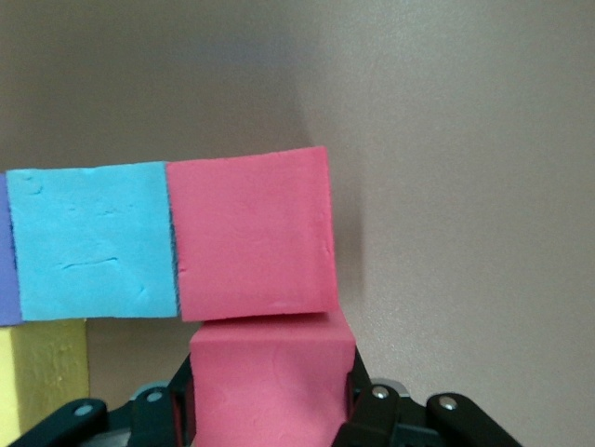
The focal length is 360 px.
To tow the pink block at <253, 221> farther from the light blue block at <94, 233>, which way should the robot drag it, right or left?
right
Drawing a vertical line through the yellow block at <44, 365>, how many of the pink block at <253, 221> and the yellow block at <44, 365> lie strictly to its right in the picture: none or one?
one
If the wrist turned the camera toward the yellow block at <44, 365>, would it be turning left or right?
left
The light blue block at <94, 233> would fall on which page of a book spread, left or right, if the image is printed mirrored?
right
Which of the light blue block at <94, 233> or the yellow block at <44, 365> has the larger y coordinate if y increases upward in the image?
the light blue block
